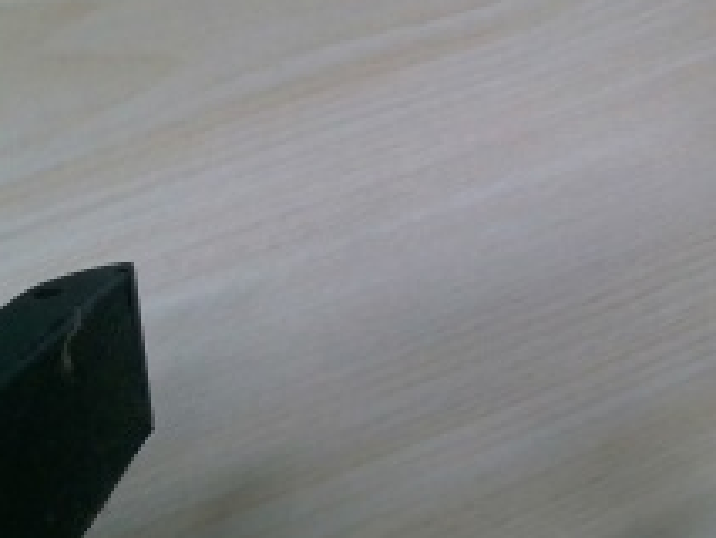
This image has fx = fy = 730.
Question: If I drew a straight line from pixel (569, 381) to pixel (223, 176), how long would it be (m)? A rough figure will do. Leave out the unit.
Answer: 0.07

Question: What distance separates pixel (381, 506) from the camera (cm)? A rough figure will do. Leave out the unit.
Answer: 11

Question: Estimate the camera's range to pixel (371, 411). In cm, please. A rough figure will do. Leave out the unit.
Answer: 12

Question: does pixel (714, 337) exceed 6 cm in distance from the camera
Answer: Yes.

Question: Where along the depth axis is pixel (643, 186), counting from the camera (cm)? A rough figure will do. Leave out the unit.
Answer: 14

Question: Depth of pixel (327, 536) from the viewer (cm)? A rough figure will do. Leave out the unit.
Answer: 11

